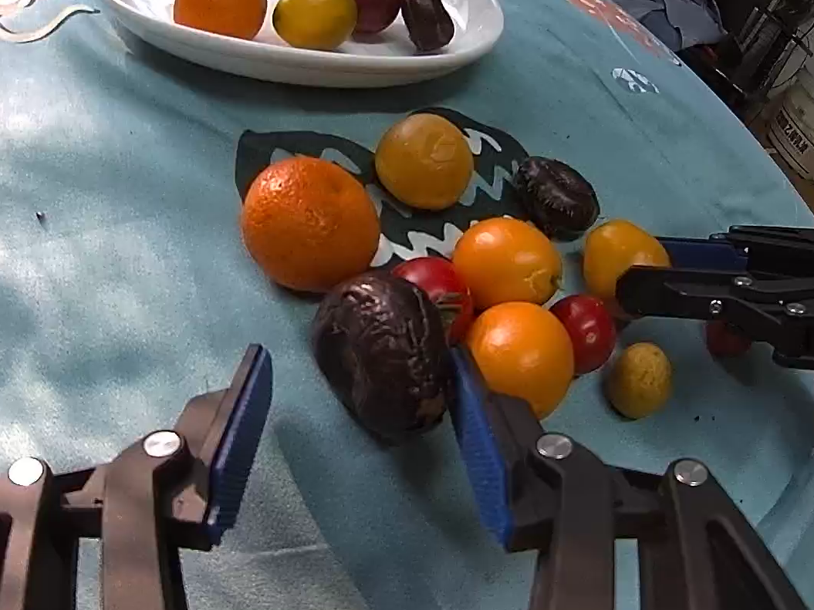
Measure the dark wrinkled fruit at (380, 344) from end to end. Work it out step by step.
True span ≈ 4.2 cm
Opposite edges: (346, 280), (425, 429)
Span in the image = √((425 − 346)² + (429 − 280)²) = 169 px
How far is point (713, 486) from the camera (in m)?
0.06
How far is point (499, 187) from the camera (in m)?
0.22
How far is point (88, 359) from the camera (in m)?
0.12
